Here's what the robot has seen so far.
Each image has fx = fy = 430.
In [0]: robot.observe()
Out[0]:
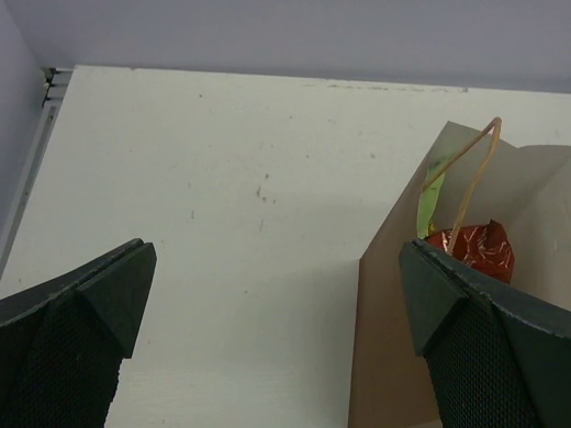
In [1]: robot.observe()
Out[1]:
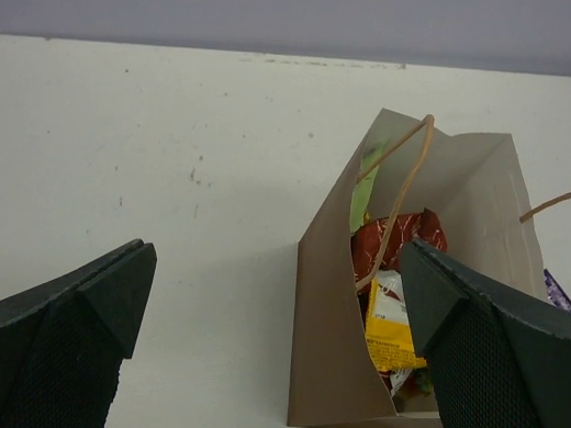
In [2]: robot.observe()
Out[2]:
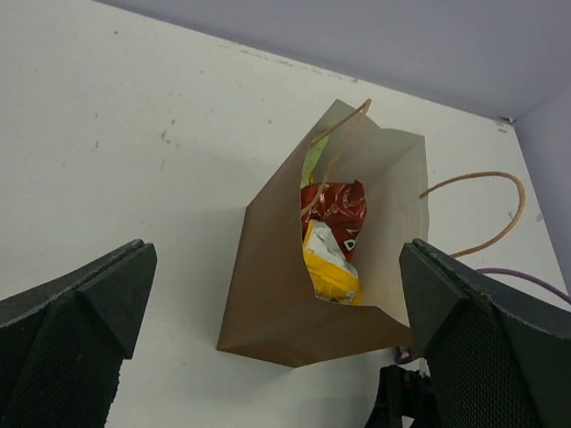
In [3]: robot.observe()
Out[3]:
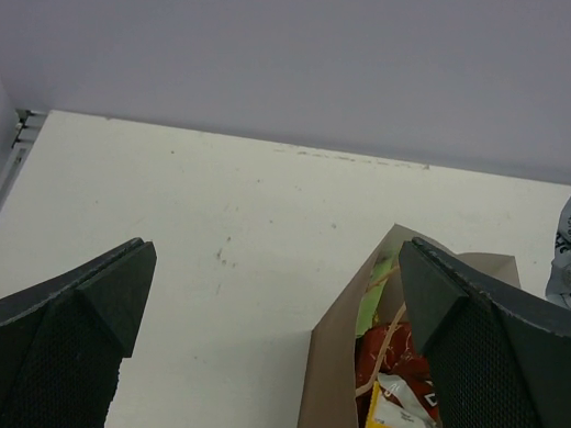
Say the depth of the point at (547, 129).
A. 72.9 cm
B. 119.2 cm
A. 72.9 cm
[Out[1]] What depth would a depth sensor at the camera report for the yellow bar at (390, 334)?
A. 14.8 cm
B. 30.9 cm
B. 30.9 cm
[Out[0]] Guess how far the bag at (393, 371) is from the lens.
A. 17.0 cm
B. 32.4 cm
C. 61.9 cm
B. 32.4 cm
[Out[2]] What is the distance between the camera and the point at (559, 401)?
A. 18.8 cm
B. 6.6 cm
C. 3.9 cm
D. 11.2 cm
B. 6.6 cm
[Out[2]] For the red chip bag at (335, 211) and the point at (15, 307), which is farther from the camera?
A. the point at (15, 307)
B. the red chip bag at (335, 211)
B. the red chip bag at (335, 211)
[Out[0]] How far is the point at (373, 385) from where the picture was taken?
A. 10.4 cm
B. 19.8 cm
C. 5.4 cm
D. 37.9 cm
D. 37.9 cm
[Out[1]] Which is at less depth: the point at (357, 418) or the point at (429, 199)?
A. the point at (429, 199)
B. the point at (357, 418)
B. the point at (357, 418)
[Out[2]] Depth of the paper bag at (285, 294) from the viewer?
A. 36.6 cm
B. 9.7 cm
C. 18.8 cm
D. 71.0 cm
A. 36.6 cm
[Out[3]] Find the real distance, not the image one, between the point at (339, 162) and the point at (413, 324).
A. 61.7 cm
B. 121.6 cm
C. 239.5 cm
A. 61.7 cm
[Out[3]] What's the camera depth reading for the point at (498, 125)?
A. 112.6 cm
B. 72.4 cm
B. 72.4 cm
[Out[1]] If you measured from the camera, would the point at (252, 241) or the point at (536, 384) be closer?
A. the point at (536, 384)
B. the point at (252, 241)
A. the point at (536, 384)
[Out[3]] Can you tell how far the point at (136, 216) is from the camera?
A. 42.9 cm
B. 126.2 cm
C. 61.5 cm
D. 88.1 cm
C. 61.5 cm
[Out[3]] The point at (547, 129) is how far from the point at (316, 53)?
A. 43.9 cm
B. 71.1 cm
A. 43.9 cm
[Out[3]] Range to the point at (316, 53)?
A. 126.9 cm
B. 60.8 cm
B. 60.8 cm
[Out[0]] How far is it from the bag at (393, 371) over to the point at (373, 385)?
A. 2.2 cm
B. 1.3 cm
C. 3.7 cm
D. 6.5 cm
D. 6.5 cm
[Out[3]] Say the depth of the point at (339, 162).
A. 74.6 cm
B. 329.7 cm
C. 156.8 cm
A. 74.6 cm
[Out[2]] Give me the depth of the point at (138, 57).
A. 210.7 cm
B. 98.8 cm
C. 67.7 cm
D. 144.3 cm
C. 67.7 cm
